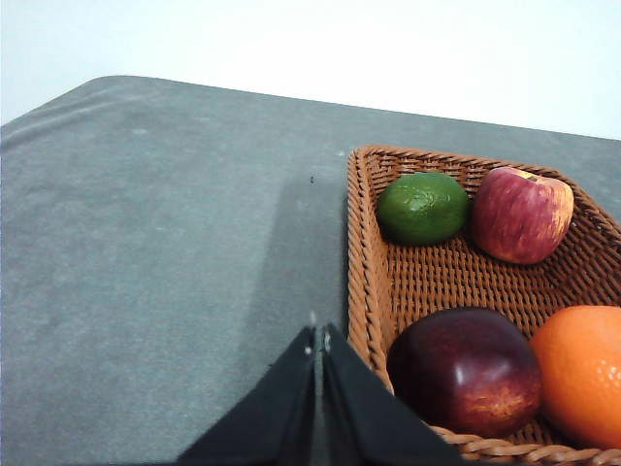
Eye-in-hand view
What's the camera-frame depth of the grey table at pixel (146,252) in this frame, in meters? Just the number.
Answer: 0.34
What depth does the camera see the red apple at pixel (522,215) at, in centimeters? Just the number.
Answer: 32
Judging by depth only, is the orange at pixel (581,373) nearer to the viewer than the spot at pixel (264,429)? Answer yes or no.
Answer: No
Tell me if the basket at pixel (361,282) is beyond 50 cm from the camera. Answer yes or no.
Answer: No
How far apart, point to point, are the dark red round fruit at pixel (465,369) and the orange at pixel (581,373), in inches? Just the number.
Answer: 2
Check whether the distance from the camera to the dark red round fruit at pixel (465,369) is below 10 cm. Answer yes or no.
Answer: No
